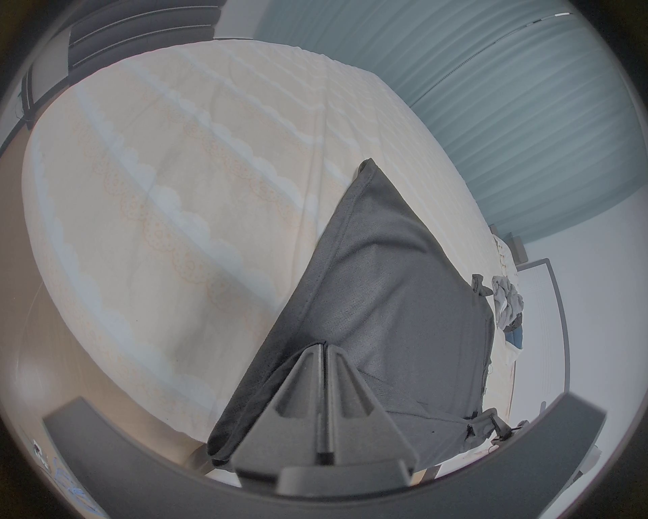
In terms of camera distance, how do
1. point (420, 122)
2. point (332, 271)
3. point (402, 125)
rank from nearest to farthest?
1. point (332, 271)
2. point (402, 125)
3. point (420, 122)

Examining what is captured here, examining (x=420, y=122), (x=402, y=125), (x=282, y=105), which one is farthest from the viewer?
(x=420, y=122)

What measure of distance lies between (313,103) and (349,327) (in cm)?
30.4

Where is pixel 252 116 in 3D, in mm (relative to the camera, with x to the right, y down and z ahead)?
(-75, -152, 145)

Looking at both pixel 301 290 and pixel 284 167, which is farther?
pixel 284 167

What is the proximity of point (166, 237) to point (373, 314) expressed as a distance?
161mm

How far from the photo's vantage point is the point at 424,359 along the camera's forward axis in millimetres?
166

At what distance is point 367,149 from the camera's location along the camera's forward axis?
0.785 ft

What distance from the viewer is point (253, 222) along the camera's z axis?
11.8cm

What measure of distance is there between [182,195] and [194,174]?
0.020m

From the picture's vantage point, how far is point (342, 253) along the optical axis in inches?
5.74

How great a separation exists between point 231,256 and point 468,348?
15.26 inches

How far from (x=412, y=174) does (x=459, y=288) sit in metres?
0.242

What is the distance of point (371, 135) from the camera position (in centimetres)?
27.0

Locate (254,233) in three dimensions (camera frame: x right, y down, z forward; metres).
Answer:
(-0.048, -0.018, 0.116)

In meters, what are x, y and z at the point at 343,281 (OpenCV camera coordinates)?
(0.016, 0.018, 0.139)

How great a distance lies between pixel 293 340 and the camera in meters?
0.103

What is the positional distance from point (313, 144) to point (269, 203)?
0.104m

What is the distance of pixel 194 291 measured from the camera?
8.7 centimetres

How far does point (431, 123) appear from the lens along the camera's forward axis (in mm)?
1007

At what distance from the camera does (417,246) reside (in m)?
0.208

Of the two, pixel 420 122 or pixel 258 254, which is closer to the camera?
pixel 258 254

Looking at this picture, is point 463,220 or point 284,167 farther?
point 463,220
